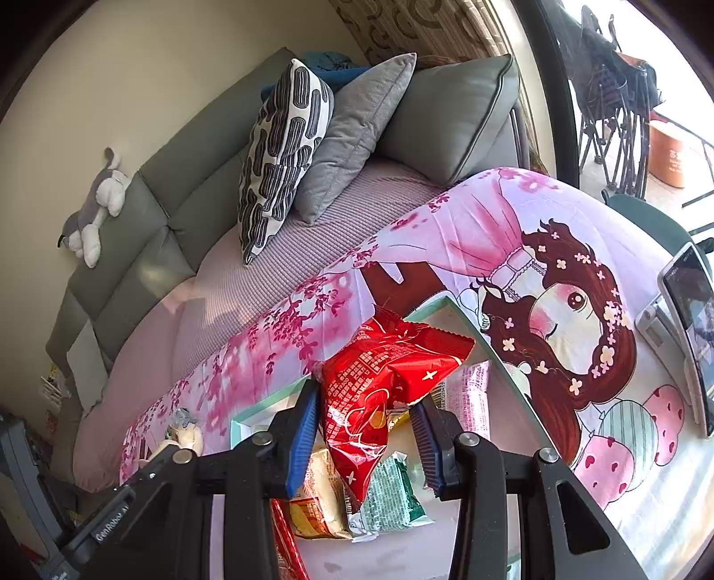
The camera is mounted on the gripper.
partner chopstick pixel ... not in the image
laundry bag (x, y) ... no laundry bag in view
